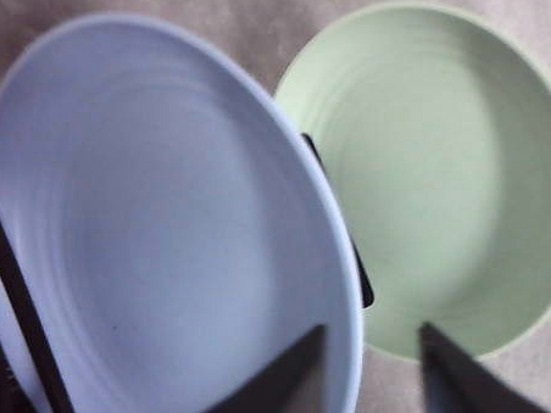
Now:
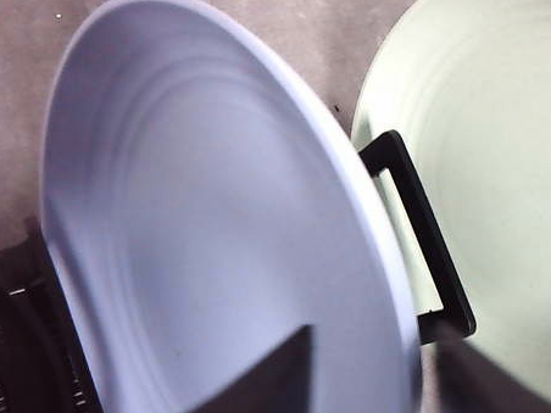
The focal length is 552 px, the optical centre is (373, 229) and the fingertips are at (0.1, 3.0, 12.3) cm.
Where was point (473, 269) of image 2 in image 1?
[368, 252]
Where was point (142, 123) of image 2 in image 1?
[97, 119]
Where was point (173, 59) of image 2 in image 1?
[136, 67]
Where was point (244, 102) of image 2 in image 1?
[206, 111]
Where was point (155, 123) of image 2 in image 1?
[111, 120]
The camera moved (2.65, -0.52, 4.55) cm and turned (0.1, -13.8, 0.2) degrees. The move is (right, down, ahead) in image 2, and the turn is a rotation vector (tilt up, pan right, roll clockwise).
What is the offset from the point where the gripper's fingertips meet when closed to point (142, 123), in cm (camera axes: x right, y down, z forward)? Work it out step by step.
In image 1: (97, 119)
Lens distortion: small
With the camera's turn undone = (97, 119) rotated by (-0.1, 13.8, -0.2) degrees = (248, 130)
Parallax in x = 248 − 142 = 106 px
Pixels from centre = 248 − 373 = -125 px
Depth = (focal length × move right − pixels from centre × move ahead) / parallax = (552 × 2.65 − (-125) × 4.55) / 106 = (1462.8 − (-568.75)) / 106 = 2031.55 / 106 = 19.2 cm
Right of the camera = (x − centre x) × depth / focal length = (142 − 373) × 19.2 / 552 = -8.0 cm
Down from the camera = (y − centre y) × depth / focal length = (123 − 229) × 19.2 / 552 = -3.7 cm
Offset = (right, down, depth) − fingertips = (-8.0, -3.7, 19.2) − (0.1, 3.0, 12.3) = (-8.1, -6.7, 6.9) cm
Is that point where the fingertips would close? no
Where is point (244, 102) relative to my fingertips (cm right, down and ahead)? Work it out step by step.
In image 1: (206, 111)
Lens distortion: small
With the camera's turn undone = (206, 111) rotated by (-0.1, 13.8, -0.2) degrees = (343, 117)
Parallax in x = 343 − 244 = 99 px
Pixels from centre = 343 − 373 = -30 px
Depth = (focal length × move right − pixels from centre × move ahead) / parallax = (552 × 2.65 − (-30) × 4.55) / 99 = (1462.8 − (-136.5)) / 99 = 1599.3 / 99 = 16.2 cm
Right of the camera = (x − centre x) × depth / focal length = (244 − 373) × 16.2 / 552 = -3.8 cm
Down from the camera = (y − centre y) × depth / focal length = (102 − 229) × 16.2 / 552 = -3.7 cm
Offset = (right, down, depth) − fingertips = (-3.8, -3.7, 16.2) − (0.1, 3.0, 12.3) = (-3.9, -6.7, 3.9) cm
Is that point where the fingertips would close? no
